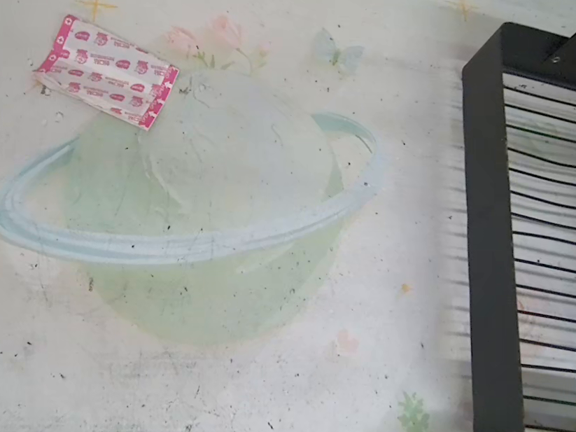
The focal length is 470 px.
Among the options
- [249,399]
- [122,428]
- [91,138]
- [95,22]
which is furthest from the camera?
[95,22]

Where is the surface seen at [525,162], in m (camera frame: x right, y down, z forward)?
(0.199, -0.043, 0.402)

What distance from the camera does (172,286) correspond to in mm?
309

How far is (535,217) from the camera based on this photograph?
1.282 feet

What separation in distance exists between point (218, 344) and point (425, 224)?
17.9 cm

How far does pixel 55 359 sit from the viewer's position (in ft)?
0.922

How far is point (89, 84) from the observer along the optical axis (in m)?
0.332

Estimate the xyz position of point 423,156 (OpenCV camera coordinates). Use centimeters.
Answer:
(11.0, -4.6, 38.7)

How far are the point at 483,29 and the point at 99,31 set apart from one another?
340mm

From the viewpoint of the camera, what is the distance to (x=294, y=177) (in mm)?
353

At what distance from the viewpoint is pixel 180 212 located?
0.325 meters

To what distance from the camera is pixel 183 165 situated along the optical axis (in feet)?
1.102

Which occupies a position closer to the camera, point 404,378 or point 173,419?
point 173,419

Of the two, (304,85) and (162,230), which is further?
(304,85)

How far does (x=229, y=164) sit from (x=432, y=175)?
0.164 meters

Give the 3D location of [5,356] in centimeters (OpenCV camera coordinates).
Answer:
(-16.6, 7.7, 27.6)

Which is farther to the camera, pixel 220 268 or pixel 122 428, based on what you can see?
pixel 220 268

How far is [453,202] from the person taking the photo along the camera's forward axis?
0.380 meters

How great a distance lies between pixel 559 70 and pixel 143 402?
1.303ft

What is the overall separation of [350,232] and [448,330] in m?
0.097

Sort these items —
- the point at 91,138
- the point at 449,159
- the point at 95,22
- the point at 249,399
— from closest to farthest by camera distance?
the point at 249,399
the point at 91,138
the point at 95,22
the point at 449,159

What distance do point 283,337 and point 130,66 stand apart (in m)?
0.213

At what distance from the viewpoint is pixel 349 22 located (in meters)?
0.410
